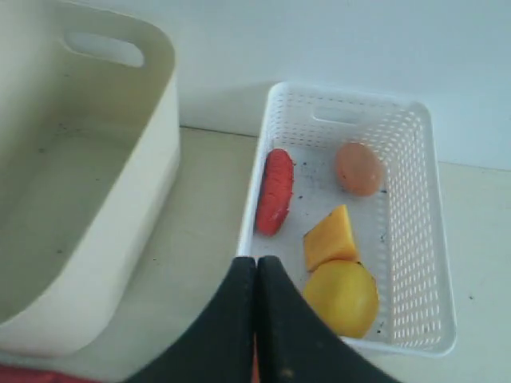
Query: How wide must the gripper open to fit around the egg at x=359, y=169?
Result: Approximately 0.044 m
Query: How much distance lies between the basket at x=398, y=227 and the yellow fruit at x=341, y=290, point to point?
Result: Approximately 0.103 m
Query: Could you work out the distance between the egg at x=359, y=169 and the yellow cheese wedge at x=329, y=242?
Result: Approximately 0.092 m
